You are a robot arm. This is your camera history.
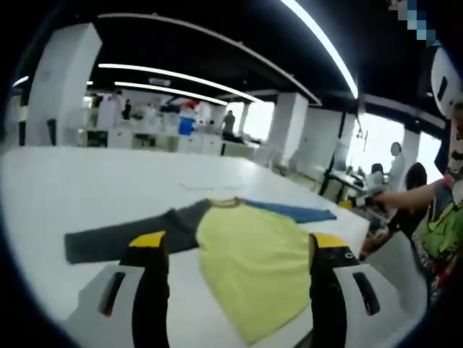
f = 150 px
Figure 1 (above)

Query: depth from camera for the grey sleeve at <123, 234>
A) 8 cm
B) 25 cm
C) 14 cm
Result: B
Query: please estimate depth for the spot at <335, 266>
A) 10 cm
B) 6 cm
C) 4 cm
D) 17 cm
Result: B
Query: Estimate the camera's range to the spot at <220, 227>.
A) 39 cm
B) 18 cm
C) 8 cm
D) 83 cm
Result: A
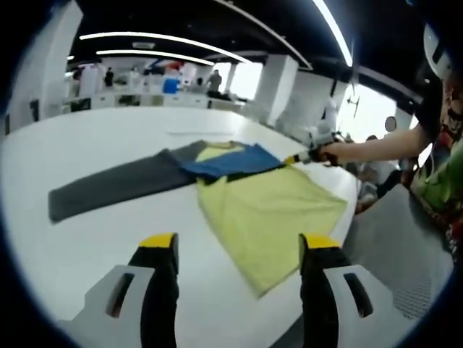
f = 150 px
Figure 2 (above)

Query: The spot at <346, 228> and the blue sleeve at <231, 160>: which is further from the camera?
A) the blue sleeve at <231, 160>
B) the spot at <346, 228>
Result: A
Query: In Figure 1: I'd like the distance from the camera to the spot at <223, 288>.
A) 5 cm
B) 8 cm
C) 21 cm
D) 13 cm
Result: C
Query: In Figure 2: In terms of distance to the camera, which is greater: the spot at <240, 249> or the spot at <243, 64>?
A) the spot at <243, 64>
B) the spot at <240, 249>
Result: A
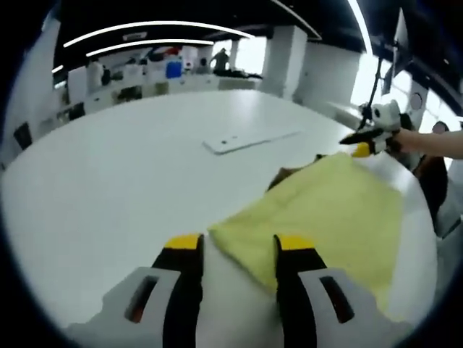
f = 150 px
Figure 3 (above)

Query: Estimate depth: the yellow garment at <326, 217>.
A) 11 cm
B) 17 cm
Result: B
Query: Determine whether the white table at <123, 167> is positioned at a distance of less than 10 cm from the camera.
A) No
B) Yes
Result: A
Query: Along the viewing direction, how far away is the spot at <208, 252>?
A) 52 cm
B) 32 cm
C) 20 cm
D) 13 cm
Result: D
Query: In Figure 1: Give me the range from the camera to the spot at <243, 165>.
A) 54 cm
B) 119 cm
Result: B
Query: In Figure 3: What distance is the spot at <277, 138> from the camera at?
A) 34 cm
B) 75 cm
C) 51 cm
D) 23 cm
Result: A
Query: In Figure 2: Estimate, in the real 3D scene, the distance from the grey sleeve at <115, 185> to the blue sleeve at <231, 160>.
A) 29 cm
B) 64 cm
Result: A
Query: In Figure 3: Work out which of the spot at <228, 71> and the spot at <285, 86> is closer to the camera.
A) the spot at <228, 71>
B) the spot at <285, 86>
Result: A
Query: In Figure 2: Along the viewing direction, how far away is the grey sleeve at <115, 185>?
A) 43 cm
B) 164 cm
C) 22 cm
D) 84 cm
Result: C
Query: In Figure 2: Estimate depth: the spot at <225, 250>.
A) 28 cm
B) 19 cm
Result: B
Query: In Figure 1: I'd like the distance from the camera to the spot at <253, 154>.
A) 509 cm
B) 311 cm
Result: B
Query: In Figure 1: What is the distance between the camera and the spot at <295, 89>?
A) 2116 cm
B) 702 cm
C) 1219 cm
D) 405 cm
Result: D
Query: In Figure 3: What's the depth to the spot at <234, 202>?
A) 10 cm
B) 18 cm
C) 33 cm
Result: B
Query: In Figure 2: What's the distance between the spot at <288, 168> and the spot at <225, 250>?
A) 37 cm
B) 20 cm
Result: A
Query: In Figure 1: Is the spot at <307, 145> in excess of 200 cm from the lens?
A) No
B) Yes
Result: B
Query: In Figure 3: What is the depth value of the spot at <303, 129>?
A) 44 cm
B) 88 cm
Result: A
